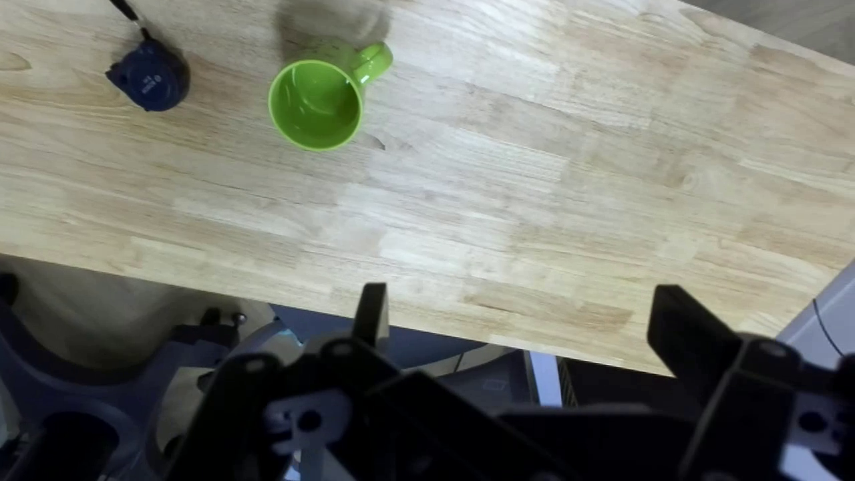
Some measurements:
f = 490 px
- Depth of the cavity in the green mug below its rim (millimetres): 85 millimeters
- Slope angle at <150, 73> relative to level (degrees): 4°
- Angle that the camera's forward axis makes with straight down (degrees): 35°
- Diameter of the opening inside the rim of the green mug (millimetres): 81 millimeters
